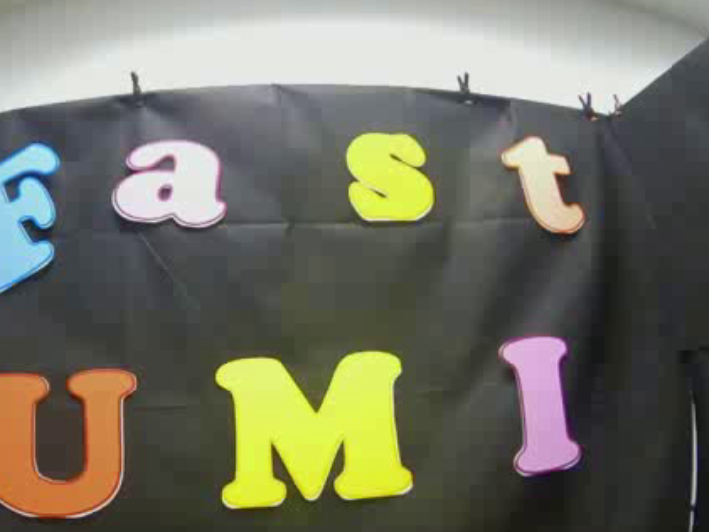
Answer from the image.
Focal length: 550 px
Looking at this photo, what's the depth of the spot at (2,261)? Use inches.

Approximately 32.9 in.

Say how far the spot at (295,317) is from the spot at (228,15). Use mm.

It's about 1231 mm.

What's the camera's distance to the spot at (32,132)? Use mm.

Somewhere near 948 mm.

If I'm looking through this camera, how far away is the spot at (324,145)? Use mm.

It's about 1083 mm away.

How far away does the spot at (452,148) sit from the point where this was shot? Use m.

Depth: 1.141 m.

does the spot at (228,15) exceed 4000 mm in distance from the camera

nope

